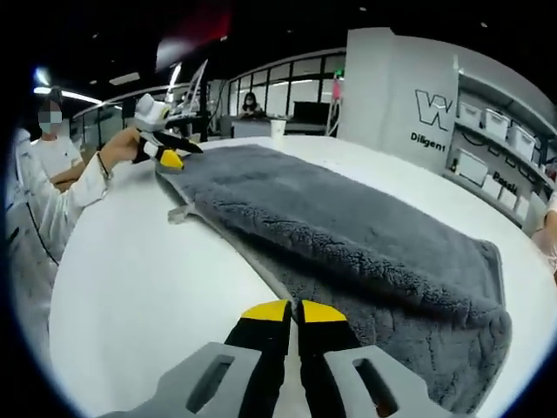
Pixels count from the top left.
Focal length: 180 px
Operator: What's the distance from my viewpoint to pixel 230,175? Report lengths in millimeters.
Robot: 320 mm
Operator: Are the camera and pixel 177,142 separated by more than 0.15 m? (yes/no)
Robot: Yes
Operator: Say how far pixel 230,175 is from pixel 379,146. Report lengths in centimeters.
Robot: 257 cm
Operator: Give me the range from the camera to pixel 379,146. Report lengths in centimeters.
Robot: 227 cm
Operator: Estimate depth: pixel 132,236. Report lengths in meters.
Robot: 0.16 m
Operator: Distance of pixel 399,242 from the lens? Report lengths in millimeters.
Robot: 189 mm
